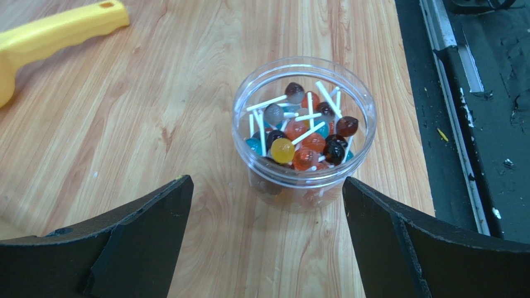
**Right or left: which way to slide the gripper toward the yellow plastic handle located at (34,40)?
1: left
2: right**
1

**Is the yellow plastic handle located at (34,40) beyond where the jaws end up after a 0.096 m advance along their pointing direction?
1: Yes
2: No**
1

